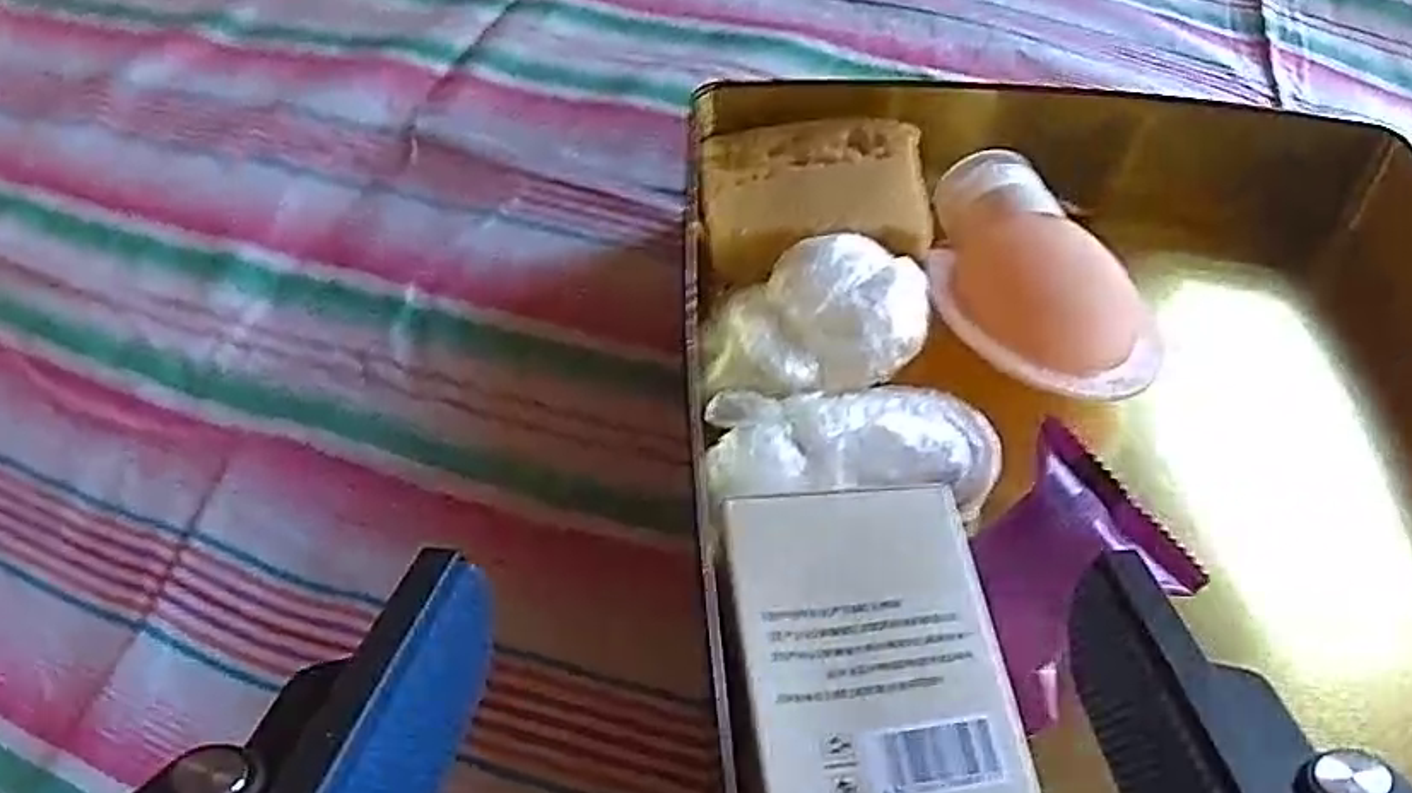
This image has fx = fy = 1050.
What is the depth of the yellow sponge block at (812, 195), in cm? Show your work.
Actual size ≈ 6.7 cm
Edges: (702, 212), (925, 179)
Size in pixels = √((925 − 702)² + (212 − 179)²) = 225 px
Depth = focal length × actual size / size in pixels = 1050 × 6.7 / 225 = 31.3 cm
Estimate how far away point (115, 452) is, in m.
0.26
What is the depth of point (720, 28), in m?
0.44
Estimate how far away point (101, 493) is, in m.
0.25
